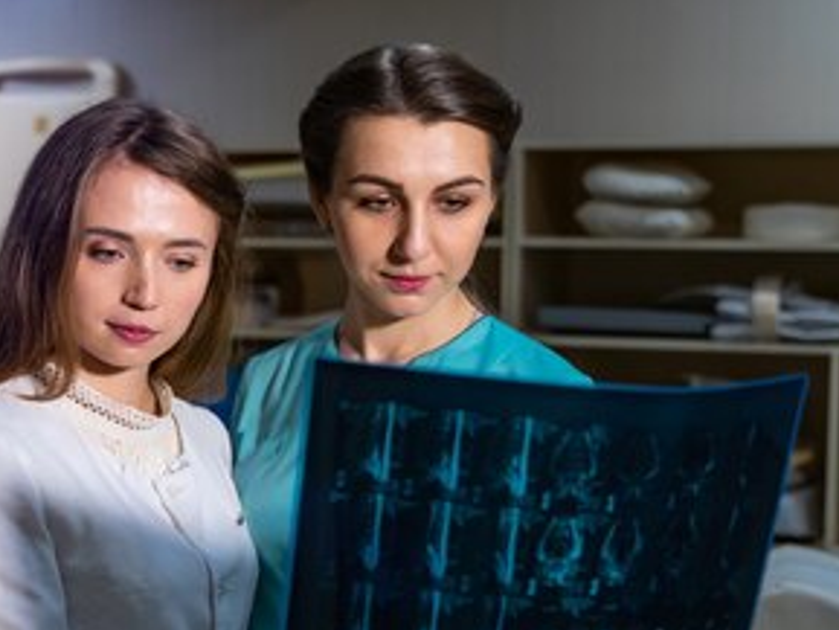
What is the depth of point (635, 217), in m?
4.035
